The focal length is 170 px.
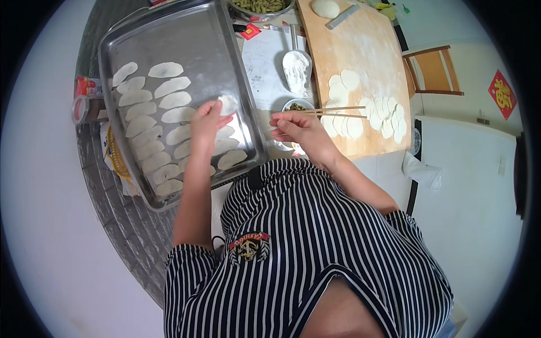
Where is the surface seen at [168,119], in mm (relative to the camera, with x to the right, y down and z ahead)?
(-266, -155, 417)

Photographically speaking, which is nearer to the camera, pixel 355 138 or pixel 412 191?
pixel 355 138

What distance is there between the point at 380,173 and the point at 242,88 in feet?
5.96

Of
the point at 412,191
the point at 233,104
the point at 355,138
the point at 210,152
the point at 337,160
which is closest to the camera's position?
the point at 337,160

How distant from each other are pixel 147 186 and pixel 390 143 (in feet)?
3.07

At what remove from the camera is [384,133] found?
57.7 cm

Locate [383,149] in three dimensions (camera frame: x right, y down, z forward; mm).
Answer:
(519, -107, 607)

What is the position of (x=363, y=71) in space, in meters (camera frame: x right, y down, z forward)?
(0.383, -0.394, 0.491)

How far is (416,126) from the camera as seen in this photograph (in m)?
1.52

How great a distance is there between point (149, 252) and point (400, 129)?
4.160ft

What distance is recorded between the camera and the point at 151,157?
42.5 centimetres

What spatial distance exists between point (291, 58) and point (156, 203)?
627 mm

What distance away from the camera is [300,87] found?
0.52 metres

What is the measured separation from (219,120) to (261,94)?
19.9 cm

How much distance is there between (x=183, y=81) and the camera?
39.8 cm

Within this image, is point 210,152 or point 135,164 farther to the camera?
point 135,164

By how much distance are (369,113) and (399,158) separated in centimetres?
165.1

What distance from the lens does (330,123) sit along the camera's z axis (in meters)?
0.53

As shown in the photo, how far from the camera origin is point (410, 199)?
1.83 meters

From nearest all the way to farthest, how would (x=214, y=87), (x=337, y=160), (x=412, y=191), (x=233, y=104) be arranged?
(x=337, y=160) → (x=233, y=104) → (x=214, y=87) → (x=412, y=191)

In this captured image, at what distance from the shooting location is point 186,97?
417 millimetres

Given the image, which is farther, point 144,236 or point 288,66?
point 144,236

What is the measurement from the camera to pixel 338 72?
1.580ft
